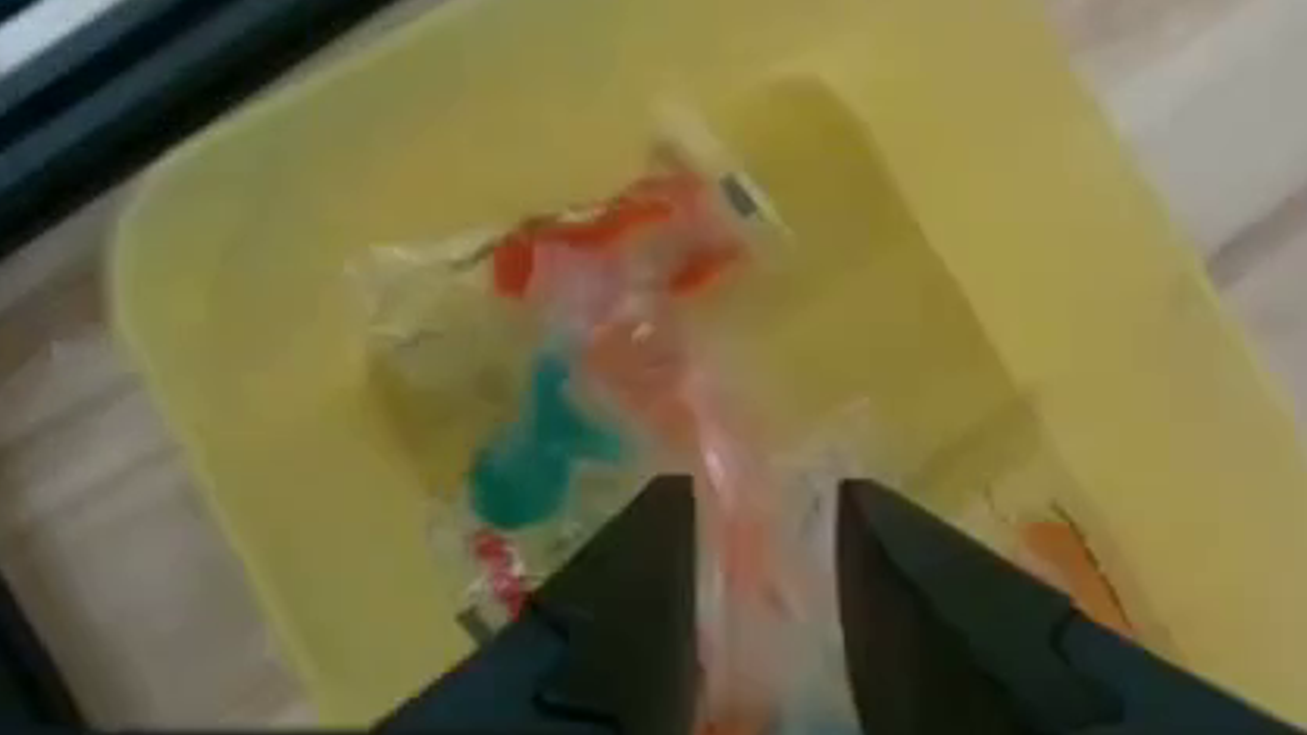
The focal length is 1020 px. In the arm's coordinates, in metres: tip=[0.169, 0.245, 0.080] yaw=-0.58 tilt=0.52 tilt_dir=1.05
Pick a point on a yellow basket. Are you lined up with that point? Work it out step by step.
Yellow basket: at (1139, 270)
Where the gripper would land: (753, 519)
Offset right in the image ≈ 0.056 m
Offset up in the image ≈ 0.035 m
Image right, in the arm's axes = (cos(yaw), sin(yaw)) = (cos(-0.58), sin(-0.58)) = (0.836, -0.548)
Image up, in the arm's axes = (-sin(yaw), cos(yaw)) = (0.548, 0.836)
Move = offset right × image right + offset up × image up = 0.056 × (0.836, -0.548) + 0.035 × (0.548, 0.836) = (0.066, -0.001) m
Goal = tip + move = (0.169, 0.245) + (0.066, -0.001) = (0.235, 0.244) m
Length of the move = √(0.066² + (-0.001)²) = 0.066 m
Lined up (within 0.02 m)? 0.066 ≥ 0.02, so no
